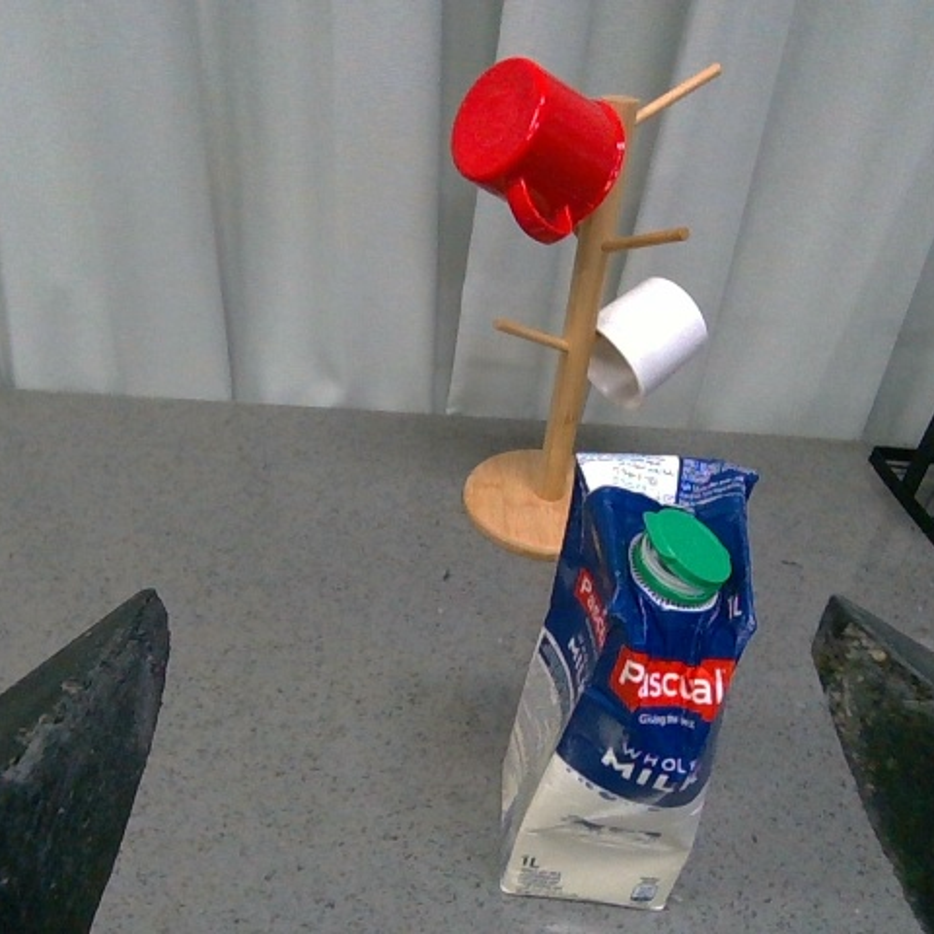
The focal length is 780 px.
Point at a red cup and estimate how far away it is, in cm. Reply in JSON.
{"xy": [536, 121], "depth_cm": 38.1}
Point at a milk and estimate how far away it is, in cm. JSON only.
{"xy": [633, 748], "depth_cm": 25.4}
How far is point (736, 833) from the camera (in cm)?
37.5
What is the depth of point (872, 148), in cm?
57.3
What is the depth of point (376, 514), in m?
0.58
